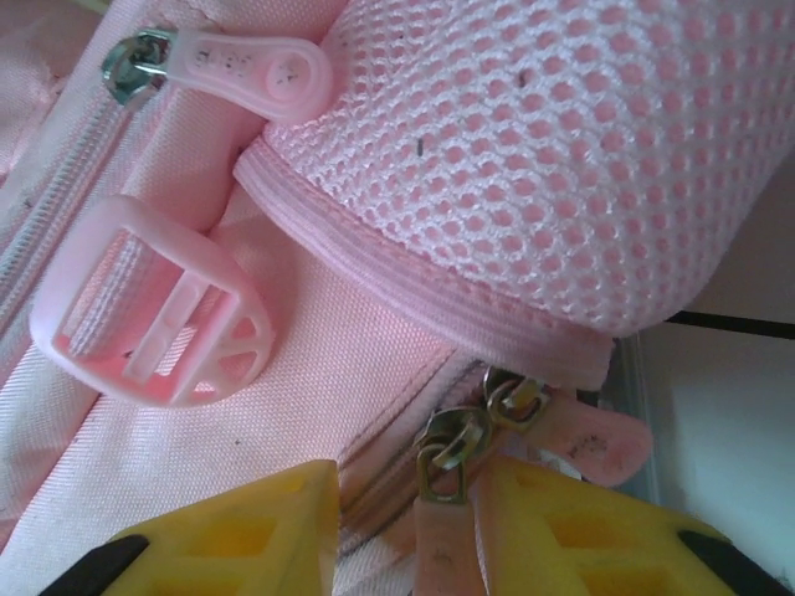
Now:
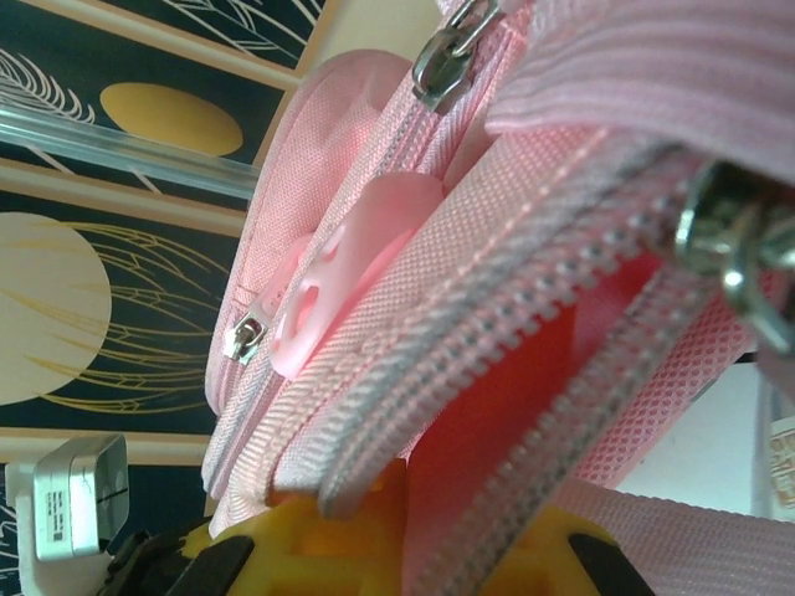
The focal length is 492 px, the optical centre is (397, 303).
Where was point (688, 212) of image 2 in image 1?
moved
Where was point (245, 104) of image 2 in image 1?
out of view
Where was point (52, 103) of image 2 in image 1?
out of view
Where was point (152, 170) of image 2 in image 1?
out of view
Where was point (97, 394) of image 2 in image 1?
out of view
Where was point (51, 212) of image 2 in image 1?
out of view
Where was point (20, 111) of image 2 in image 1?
out of view
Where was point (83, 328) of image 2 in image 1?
out of view
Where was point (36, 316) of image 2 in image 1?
out of view
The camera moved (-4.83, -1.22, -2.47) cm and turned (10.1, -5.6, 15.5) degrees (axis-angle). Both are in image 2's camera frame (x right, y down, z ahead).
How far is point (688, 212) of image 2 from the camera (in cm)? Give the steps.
Match in image 1: it moved, so can't triangulate
Depth by eye ≈ 5.7 cm
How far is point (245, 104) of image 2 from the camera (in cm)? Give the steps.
Match in image 1: out of view, so can't triangulate
Depth by eye ≈ 61.5 cm
